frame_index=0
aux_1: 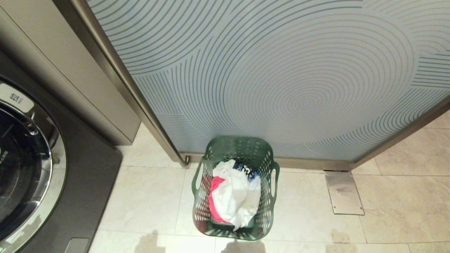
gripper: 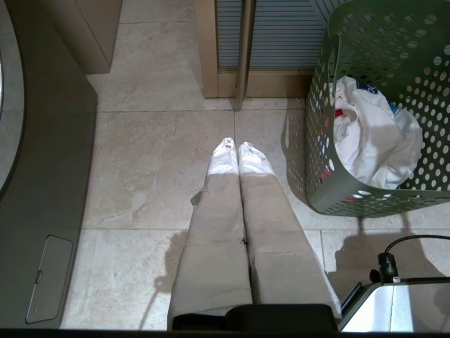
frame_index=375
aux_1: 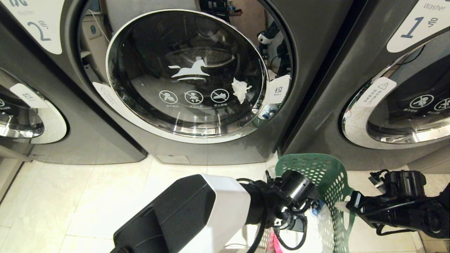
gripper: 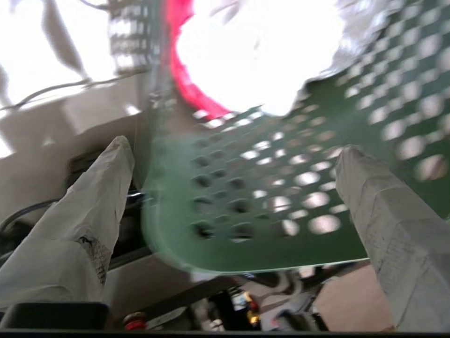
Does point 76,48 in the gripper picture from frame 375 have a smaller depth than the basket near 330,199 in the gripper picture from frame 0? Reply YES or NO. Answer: YES
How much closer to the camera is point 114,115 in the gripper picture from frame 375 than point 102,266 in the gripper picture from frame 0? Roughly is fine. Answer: 24 centimeters
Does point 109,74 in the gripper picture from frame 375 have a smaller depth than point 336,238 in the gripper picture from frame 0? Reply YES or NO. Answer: YES
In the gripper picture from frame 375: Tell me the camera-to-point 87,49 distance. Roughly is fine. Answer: 43 centimeters
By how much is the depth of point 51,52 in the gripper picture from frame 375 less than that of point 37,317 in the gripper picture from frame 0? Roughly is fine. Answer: 17 centimeters
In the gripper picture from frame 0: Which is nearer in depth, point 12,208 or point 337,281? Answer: Point 12,208
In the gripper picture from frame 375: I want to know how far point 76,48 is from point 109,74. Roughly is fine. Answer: 6 centimeters
